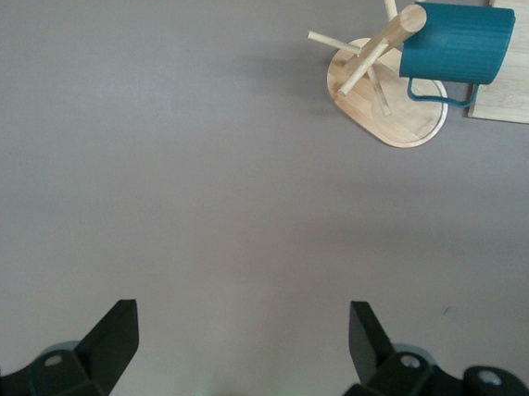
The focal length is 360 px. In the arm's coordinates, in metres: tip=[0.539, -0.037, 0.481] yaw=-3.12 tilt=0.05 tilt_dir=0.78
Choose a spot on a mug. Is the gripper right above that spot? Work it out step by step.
Mug: pixel (459, 46)
Going straight down, the gripper lands at: (270, 188)
Offset right in the picture ≈ 0.202 m
Offset up in the picture ≈ 0.175 m
Picture right, in the arm's axes = (cos(yaw), sin(yaw)) = (cos(-3.12), sin(-3.12)) = (-1.000, -0.022)
Picture up, in the arm's axes = (-sin(yaw), cos(yaw)) = (0.022, -1.000)
Move = offset right × picture right + offset up × picture up = 0.202 × (-1.000, -0.022) + 0.175 × (0.022, -1.000) = (-0.198, -0.179) m
Target = tip + move = (0.539, -0.037) + (-0.198, -0.179) = (0.341, -0.216) m
Distance to move = √((-0.198)² + (-0.179)²) = 0.267 m
Lined up (within 0.02 m)? 0.267 ≥ 0.02, so no
